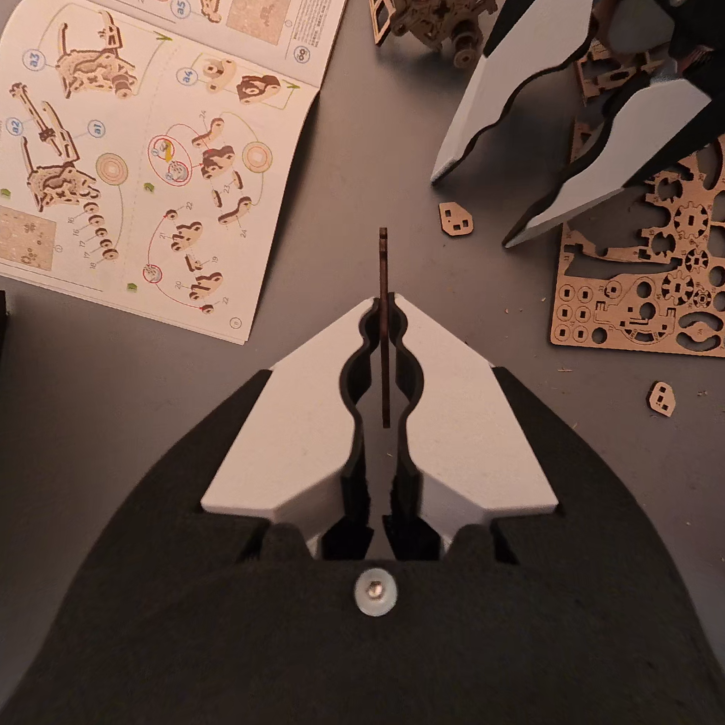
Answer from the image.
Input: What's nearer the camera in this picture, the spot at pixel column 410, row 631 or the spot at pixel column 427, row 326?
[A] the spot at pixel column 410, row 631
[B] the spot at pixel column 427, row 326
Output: A
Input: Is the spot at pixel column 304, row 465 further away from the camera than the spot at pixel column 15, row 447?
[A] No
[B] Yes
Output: A
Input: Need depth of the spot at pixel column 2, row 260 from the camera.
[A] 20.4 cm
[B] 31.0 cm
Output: A
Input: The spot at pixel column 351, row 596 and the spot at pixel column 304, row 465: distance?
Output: 2.6 cm
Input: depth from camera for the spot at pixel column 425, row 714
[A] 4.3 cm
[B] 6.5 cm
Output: A
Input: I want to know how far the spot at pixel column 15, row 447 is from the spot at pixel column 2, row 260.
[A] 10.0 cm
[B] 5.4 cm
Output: A
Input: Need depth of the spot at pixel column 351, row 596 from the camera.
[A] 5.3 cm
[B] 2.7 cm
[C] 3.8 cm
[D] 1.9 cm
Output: A
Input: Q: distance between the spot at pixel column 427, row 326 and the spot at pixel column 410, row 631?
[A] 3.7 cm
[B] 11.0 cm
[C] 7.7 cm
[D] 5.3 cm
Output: C
